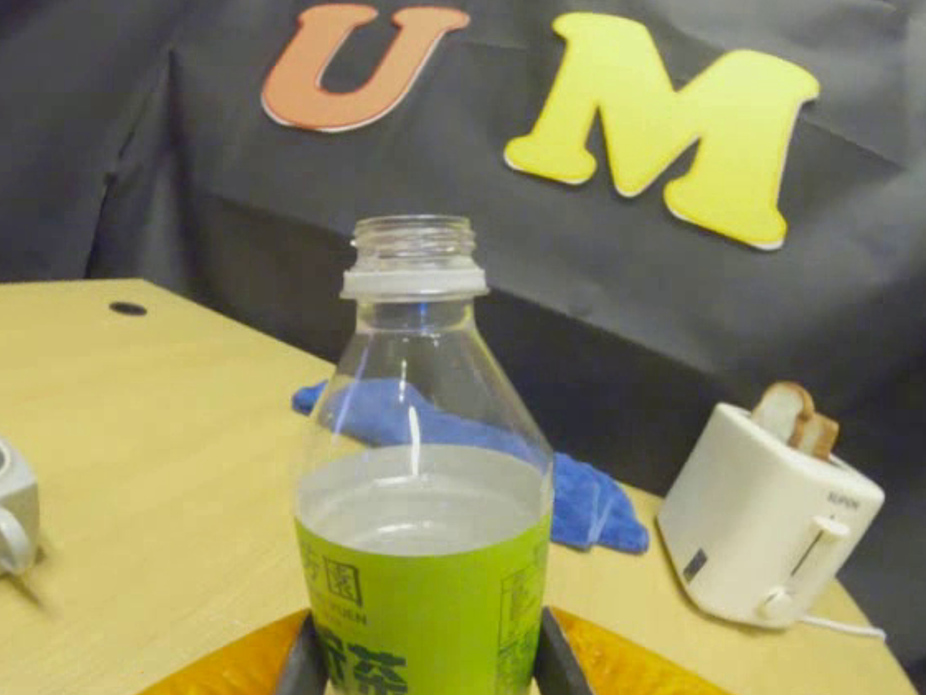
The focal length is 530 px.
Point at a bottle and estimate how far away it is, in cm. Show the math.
Position in the image: (423, 491)
Opposite edges: (295, 506), (548, 516)
Apparent size = √((548 - 295)² + (516 - 506)²) = 253 px
Actual size ≈ 4.7 cm
Depth = focal length × actual size / apparent size = 530 × 4.7 / 253 = 9.8 cm
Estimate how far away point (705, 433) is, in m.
0.480
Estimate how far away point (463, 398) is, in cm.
9.7
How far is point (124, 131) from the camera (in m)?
0.801
